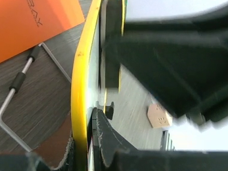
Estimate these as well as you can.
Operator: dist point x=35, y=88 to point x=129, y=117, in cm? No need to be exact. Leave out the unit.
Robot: 32
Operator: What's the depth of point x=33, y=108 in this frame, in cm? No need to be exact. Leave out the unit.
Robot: 27
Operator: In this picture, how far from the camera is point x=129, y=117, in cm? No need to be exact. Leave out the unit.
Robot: 57
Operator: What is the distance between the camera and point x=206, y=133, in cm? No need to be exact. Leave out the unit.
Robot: 88
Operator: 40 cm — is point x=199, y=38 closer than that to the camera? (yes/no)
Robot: yes
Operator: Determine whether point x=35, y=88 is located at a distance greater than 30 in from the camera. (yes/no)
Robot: no
